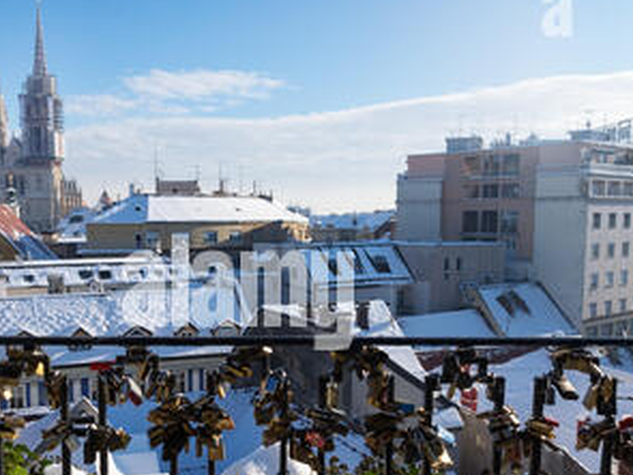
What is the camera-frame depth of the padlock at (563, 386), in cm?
234.7
